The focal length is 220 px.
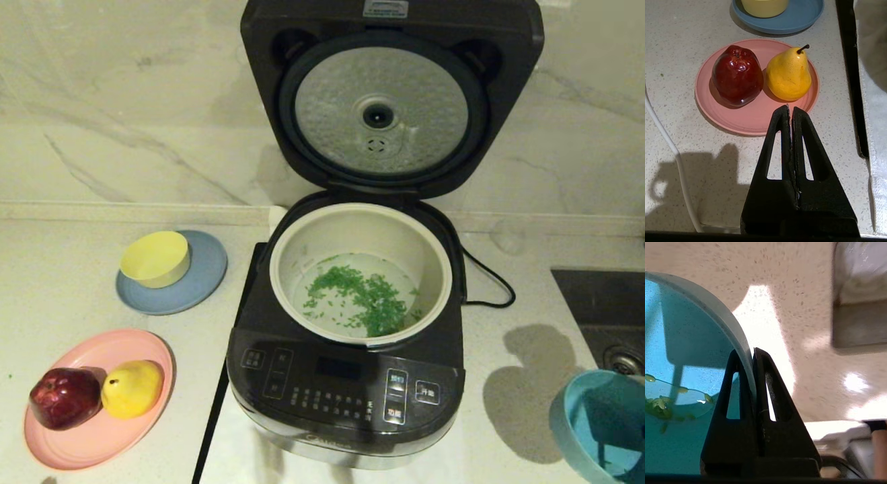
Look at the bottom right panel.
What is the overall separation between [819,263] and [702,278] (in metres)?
0.120

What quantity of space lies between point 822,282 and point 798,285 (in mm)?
24

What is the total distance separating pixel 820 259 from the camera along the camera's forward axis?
0.229 m

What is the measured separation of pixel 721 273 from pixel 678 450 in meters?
0.176

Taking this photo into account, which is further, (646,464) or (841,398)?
(841,398)

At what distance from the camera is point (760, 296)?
0.782 ft

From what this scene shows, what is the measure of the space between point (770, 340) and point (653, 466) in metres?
0.177

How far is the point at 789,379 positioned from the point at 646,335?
7.36 inches

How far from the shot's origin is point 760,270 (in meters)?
0.229

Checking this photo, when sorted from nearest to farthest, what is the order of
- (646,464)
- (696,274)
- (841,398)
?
(646,464) → (696,274) → (841,398)

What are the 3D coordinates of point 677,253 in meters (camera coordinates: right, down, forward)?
(-0.092, -0.114, 0.214)

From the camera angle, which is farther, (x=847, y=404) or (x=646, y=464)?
(x=847, y=404)

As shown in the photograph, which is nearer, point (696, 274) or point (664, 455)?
point (664, 455)

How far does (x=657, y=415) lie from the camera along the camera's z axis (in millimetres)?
156

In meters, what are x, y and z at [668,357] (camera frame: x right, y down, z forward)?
(-0.069, -0.004, 0.145)

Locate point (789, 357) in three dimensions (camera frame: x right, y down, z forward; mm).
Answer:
(26, -7, 271)

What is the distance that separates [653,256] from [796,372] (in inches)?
8.21

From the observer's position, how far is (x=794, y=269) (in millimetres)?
231

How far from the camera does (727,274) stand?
0.743 feet

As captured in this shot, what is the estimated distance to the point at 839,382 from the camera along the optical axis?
29.2cm

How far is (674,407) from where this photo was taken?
0.518 feet

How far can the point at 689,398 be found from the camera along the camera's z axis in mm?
158

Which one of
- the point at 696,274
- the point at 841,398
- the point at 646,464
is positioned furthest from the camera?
the point at 841,398
